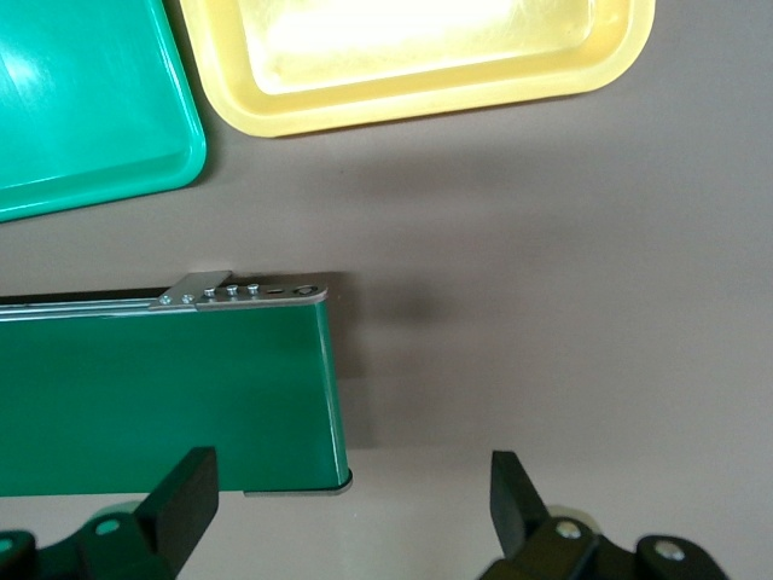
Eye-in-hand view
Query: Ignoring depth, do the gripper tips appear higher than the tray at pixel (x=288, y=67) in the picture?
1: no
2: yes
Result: 1
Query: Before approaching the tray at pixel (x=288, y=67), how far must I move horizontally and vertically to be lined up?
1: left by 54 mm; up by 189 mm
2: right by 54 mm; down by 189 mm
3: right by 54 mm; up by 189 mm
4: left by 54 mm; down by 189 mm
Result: 1
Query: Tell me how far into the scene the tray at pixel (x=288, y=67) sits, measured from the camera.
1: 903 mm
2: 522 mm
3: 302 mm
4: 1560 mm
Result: 3
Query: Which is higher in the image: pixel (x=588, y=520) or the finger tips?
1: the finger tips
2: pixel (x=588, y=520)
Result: 1
